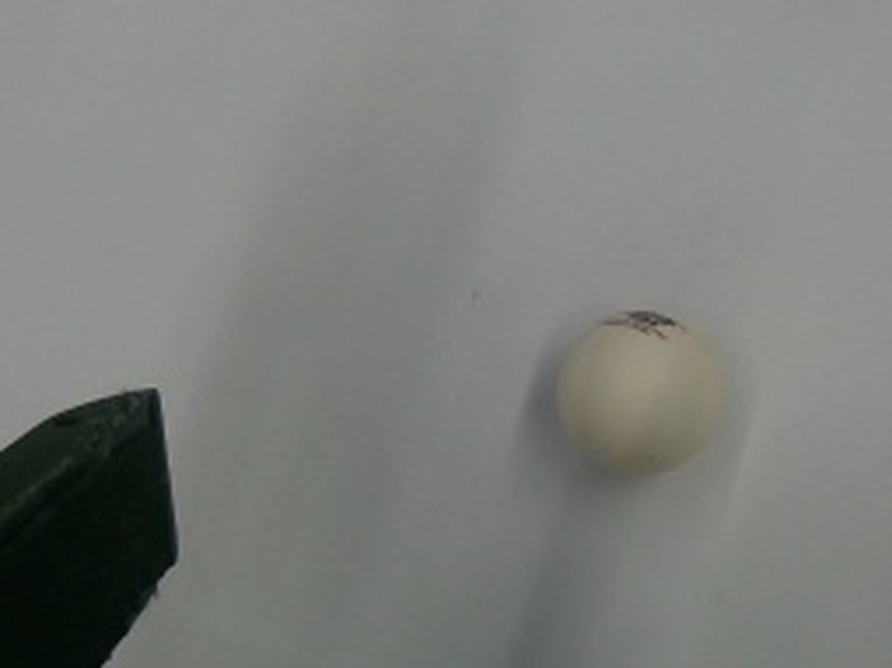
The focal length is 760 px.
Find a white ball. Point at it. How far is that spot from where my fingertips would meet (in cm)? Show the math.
Where the fingertips would meet: at (540, 418), depth ≈ 11.4 cm
White ball: at (641, 375), depth ≈ 17.3 cm
Forward = object depth - fingertip depth = 17.3 - 11.4 = 5.9 cm
Right of the fingertips ≈ 2.8 cm
Down from the fingertips ≈ -0.6 cm
Distance = √(forward² + right² + down²) = √(5.9² + 2.8² + (-0.6)²) = 6.6 cm
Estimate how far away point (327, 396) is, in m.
0.230
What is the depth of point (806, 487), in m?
0.198
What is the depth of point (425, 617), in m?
0.215
